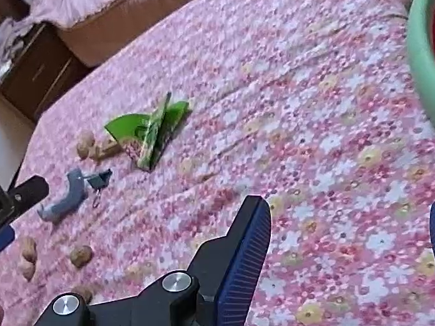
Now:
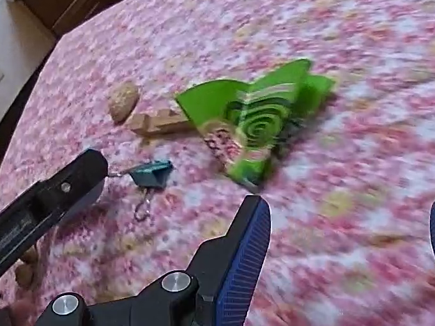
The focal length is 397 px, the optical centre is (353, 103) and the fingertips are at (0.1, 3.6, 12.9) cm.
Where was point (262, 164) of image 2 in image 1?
[150, 156]
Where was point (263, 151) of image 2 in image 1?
[151, 148]
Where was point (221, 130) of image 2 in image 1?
[133, 142]
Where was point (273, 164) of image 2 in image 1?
[158, 155]
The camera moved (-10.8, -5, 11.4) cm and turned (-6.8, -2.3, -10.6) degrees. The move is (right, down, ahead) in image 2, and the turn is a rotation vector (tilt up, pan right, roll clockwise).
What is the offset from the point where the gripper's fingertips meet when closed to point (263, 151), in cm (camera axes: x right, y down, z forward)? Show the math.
Match in image 1: (151, 148)
Lens distortion: too large to triangulate
Depth ≈ 17.7 cm
Right of the camera = (x - centre x) · depth / focal length = (263 - 353) · 17.7 / 397 = -4.0 cm
Down from the camera = (y - centre y) · depth / focal length = (151 - 103) · 17.7 / 397 = 2.1 cm
Offset = (right, down, depth) - fingertips = (-4.0, 2.1, 17.7) - (0.1, 3.6, 12.9) = (-4.1, -1.5, 4.8) cm
If I closed now, would that point be between the fingertips? no
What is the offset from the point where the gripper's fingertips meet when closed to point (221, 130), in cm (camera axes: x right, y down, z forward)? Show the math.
Match in image 1: (133, 142)
Lens distortion: noticeable, but triangulation still works here
Without the rotation = (133, 142) rotated by (6.8, 2.3, 10.6) degrees = (154, 56)
Shift in y = 56 - 130 = -74 px
Pixels from centre = 56 - 103 = -47 px
Depth = (focal length · move down - pixels from centre · move ahead) / shift = (397 · (-5) - (-47) · 11.4) / (-74) = (-1985 - (-535.8)) / (-74) = -1449.2 / (-74) = 19.6 cm
Right of the camera ≈ -6.7 cm
Down from the camera ≈ 1.4 cm
Offset = (right, down, depth) - fingertips = (-6.7, 1.4, 19.6) - (0.1, 3.6, 12.9) = (-6.8, -2.2, 6.7) cm
If I closed now, would that point be between the fingertips? no
